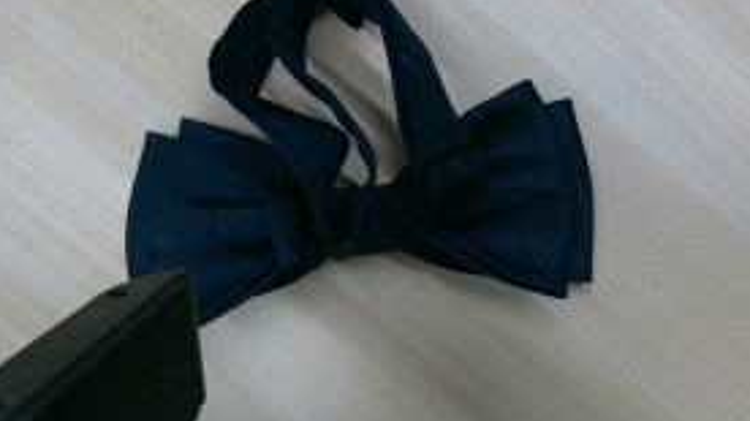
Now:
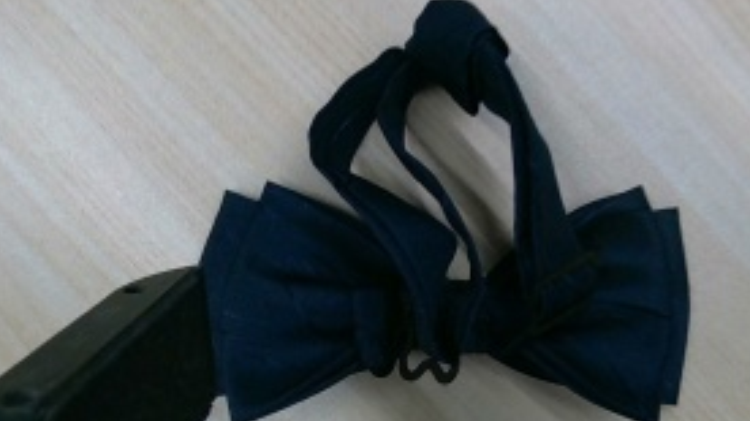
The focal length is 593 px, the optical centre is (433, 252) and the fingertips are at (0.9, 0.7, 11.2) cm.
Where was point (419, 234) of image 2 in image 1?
[315, 142]
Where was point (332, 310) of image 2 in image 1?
[252, 225]
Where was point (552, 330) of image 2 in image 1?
[458, 219]
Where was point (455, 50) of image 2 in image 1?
out of view
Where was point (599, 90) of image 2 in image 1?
out of view
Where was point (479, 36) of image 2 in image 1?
out of view
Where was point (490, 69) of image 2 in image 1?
out of view
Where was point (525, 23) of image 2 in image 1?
out of view
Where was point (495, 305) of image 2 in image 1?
[403, 203]
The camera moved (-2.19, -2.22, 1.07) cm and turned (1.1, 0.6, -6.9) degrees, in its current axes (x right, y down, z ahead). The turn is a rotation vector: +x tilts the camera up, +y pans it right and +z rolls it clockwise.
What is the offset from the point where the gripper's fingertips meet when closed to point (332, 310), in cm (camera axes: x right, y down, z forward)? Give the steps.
Same point in image 1: (252, 225)
Lens distortion: small
Without the rotation = (252, 225) rotated by (-1.1, -0.6, 6.9) degrees = (249, 214)
Parallax in y = 214 − 310 = -96 px
Pixels from centre = 214 − 252 = -38 px
Depth = (focal length × move down − pixels from centre × move ahead) ÷ parallax = (593 × (-2.22) − (-38) × 1.07) ÷ (-96) = (-1316.46 − (-40.66)) ÷ (-96) = -1275.8 ÷ (-96) = 13.3 cm
Right of the camera = (x − centre x) × depth ÷ focal length = (332 − 433) × 13.3 ÷ 593 = -2.3 cm
Down from the camera = (y − centre y) × depth ÷ focal length = (310 − 252) × 13.3 ÷ 593 = 1.3 cm
From the fingertips = (right, down, depth) − fingertips = (-2.3, 1.3, 13.3) − (0.9, 0.7, 11.2) = (-3.2, 0.6, 2.1) cm
Would closing now pinch that exact spot? no
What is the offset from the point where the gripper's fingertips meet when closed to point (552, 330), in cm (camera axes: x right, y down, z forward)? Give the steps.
Same point in image 1: (458, 219)
Lens distortion: small
Without the rotation = (458, 219) rotated by (-1.1, -0.6, 6.9) degrees = (455, 233)
Parallax in x = 455 − 552 = -97 px
Pixels from centre = 455 − 433 = 22 px
Depth = (focal length × move right − pixels from centre × move ahead) ÷ parallax = (593 × (-2.19) − 22 × 1.07) ÷ (-97) = (-1298.67 − 23.54) ÷ (-97) = -1322.21 ÷ (-97) = 13.6 cm
Right of the camera = (x − centre x) × depth ÷ focal length = (552 − 433) × 13.6 ÷ 593 = 2.7 cm
Down from the camera = (y − centre y) × depth ÷ focal length = (330 − 252) × 13.6 ÷ 593 = 1.8 cm
From the fingertips = (right, down, depth) − fingertips = (2.7, 1.8, 13.6) − (0.9, 0.7, 11.2) = (1.8, 1.1, 2.4) cm
Would closing now pinch that exact spot? no
